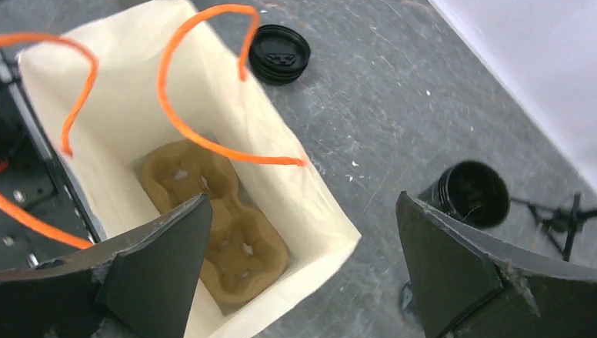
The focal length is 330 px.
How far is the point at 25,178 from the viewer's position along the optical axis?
1.396ft

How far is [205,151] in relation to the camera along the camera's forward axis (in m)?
0.453

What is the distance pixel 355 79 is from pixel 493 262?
0.526m

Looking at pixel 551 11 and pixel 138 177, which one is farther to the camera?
pixel 551 11

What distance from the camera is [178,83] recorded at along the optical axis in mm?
323

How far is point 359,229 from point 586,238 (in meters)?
0.397

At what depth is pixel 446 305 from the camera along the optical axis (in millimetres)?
96

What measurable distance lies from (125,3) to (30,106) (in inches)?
7.98

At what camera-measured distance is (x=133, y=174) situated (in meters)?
0.392

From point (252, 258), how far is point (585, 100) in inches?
23.42

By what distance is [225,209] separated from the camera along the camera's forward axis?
422 millimetres

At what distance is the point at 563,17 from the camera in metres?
0.509

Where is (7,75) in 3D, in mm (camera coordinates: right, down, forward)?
(-406, -131, 469)

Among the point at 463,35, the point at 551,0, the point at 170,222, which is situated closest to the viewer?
the point at 170,222

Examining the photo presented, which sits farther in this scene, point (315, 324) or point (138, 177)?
point (315, 324)

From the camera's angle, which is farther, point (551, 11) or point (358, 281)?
point (551, 11)

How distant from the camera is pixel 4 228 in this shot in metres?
0.406

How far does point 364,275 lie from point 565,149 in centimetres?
45.5

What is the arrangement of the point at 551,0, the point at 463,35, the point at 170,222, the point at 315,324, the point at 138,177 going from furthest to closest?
the point at 463,35
the point at 551,0
the point at 315,324
the point at 138,177
the point at 170,222

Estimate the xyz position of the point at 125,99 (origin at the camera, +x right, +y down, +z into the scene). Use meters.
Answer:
(-0.149, -0.060, 0.288)

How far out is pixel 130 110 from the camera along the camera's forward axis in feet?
1.008

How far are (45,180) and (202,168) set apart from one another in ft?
0.642

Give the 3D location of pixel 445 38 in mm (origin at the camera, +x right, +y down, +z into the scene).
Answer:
(285, -255, 633)
